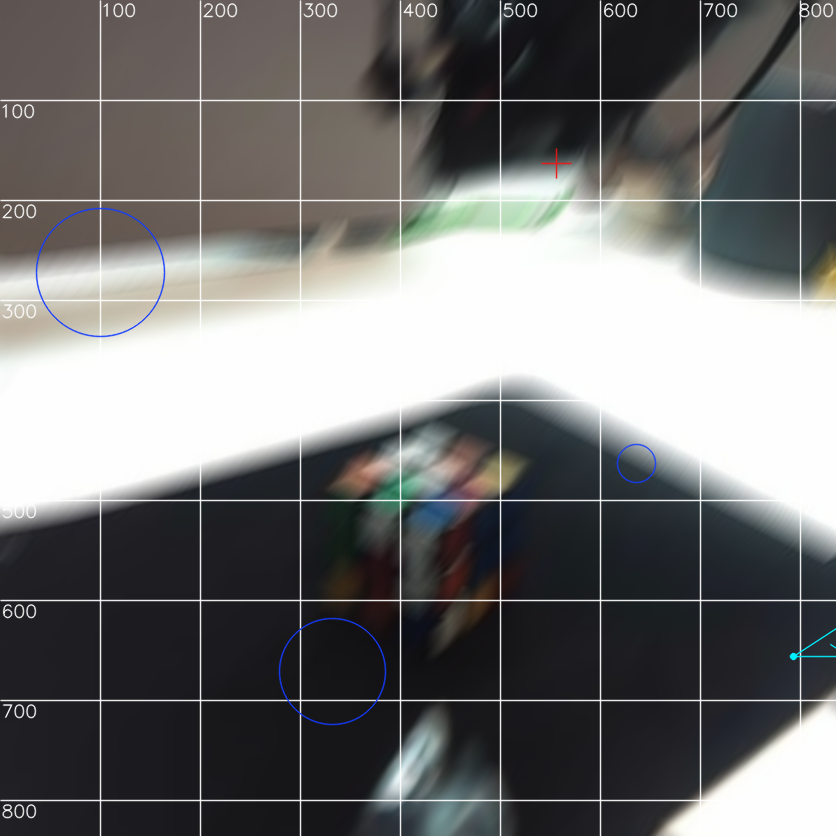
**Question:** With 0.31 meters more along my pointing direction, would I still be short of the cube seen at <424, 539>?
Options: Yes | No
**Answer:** No

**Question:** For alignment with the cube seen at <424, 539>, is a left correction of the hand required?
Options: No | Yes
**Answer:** Yes

